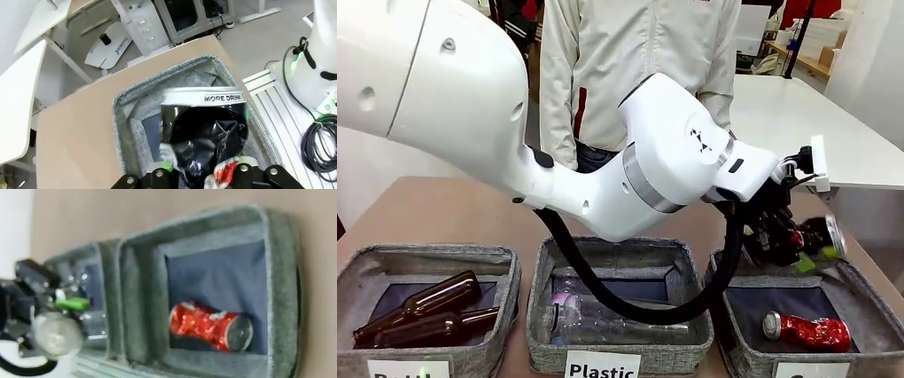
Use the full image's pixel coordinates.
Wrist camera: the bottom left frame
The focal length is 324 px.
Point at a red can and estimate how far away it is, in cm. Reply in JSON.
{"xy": [210, 325], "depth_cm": 43.8}
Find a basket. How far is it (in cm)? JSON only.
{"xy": [284, 302], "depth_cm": 35.4}
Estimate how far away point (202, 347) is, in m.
0.511
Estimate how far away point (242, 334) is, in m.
0.423
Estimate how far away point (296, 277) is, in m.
0.368
